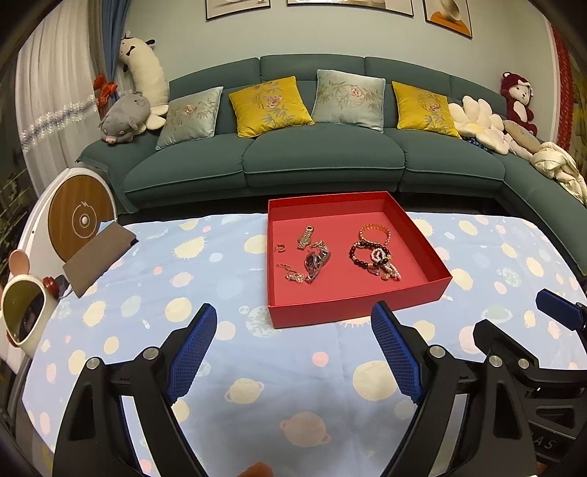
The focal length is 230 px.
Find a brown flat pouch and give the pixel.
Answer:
(97, 255)

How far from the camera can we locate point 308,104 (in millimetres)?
1156

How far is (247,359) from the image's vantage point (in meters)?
0.240

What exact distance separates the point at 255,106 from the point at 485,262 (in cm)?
124.5

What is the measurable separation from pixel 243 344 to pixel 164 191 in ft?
3.199

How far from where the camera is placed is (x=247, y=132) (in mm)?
1087

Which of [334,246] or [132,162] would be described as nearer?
[334,246]

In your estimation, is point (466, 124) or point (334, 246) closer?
point (334, 246)

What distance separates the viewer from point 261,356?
243mm

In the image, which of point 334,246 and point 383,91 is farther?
point 383,91

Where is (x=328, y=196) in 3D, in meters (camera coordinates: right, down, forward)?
(0.063, -0.095, 0.421)

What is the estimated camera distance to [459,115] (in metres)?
1.023

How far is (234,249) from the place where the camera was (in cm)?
39.0

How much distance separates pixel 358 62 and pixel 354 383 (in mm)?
1690

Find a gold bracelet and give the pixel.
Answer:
[375,231]

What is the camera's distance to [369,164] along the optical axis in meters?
0.867

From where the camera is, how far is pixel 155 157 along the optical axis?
0.994 meters

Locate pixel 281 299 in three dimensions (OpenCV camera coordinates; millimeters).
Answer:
(-19, 72, 304)

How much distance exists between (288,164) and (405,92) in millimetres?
960

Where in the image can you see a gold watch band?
(305, 237)

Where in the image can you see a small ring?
(280,248)

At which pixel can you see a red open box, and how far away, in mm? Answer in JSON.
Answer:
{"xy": [352, 312], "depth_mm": 261}

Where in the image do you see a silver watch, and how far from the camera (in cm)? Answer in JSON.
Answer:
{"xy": [316, 262], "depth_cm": 33.2}
